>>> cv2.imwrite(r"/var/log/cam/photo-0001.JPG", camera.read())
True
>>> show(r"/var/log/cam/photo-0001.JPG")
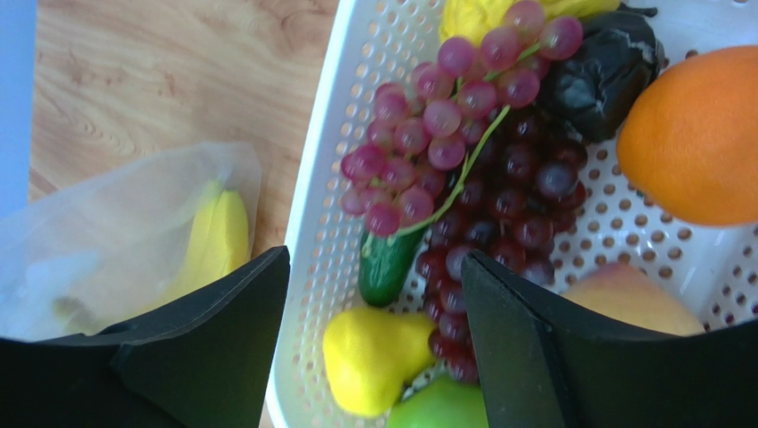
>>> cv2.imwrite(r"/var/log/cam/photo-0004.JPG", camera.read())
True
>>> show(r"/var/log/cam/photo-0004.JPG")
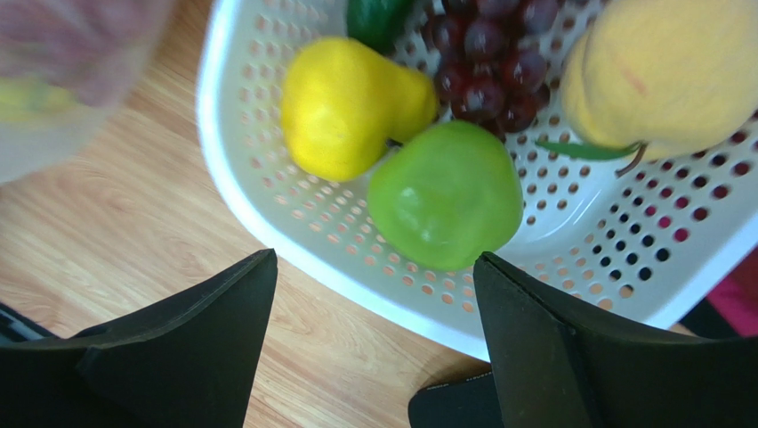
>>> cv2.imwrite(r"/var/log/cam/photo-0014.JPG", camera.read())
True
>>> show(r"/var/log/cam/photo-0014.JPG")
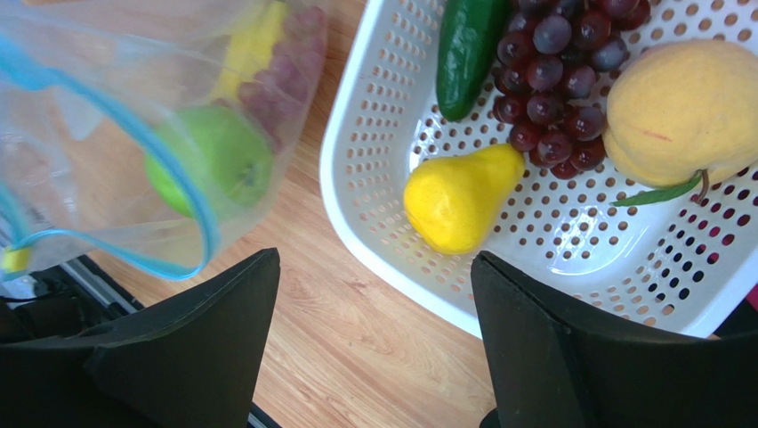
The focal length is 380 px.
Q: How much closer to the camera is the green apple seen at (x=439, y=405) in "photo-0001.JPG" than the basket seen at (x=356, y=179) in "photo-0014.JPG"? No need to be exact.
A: 5 cm
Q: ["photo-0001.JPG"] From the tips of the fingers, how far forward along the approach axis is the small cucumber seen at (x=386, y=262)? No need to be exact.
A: About 6 cm
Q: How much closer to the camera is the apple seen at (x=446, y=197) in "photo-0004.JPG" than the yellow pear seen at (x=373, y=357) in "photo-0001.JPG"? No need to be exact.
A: 7 cm
